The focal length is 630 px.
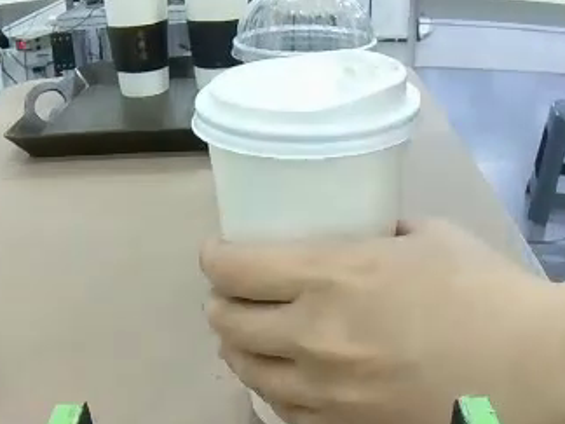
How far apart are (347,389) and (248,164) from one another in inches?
3.44

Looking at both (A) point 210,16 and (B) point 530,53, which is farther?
(B) point 530,53

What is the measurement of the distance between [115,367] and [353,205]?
188mm

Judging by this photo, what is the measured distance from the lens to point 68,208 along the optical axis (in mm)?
516

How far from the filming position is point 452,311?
0.679 ft

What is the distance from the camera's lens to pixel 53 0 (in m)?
2.286

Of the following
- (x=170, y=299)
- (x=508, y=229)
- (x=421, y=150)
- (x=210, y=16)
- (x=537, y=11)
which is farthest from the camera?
(x=537, y=11)

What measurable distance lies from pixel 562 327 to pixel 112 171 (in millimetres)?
467

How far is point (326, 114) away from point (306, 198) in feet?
0.103

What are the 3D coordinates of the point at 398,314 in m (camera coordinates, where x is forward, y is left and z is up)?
(0.211, -0.040, -0.035)

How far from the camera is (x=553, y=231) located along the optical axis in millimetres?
2159

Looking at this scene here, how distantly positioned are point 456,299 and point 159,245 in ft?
0.957

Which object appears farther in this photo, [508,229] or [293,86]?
[508,229]

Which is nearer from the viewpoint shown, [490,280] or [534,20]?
[490,280]

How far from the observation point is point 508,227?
469 millimetres

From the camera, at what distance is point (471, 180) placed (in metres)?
0.543

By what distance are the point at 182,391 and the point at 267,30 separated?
0.692ft

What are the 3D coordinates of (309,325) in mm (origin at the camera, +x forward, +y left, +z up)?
(221, -10, -40)

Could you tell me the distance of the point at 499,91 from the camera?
3.777m

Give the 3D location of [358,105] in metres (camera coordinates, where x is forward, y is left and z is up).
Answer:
(0.210, -0.026, 0.036)

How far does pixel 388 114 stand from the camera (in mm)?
215

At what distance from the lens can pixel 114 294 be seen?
1.331 ft

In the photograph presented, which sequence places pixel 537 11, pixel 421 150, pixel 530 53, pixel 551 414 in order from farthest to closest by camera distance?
pixel 530 53 → pixel 537 11 → pixel 421 150 → pixel 551 414
